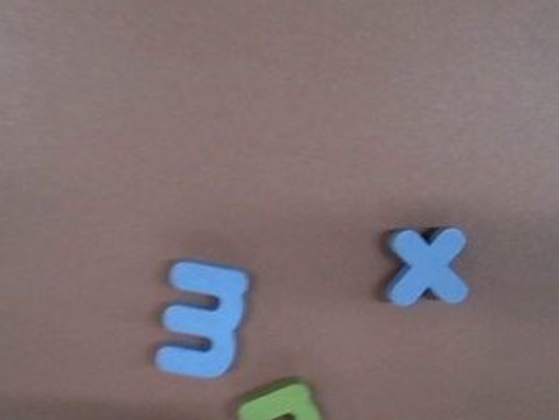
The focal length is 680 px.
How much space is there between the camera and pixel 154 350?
219 millimetres

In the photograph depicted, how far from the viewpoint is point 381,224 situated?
222 millimetres

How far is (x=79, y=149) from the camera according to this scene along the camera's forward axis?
212 mm

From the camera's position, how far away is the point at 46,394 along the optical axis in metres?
0.216

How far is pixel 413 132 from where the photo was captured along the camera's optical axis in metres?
0.220

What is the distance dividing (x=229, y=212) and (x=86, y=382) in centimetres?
7.4

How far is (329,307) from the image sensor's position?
0.222 m

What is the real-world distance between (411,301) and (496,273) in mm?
32

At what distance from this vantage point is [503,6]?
220mm

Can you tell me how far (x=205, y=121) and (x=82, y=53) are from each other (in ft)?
0.140

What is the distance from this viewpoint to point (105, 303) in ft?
0.708

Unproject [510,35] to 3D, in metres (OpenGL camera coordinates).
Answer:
(0.071, 0.053, -0.221)

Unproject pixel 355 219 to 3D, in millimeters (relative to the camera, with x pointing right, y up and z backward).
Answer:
(24, -4, -221)

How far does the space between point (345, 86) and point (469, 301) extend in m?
0.081

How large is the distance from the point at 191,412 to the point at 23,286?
0.227ft

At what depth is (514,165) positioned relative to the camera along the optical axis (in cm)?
22.4

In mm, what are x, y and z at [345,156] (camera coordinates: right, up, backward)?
(20, 16, -219)
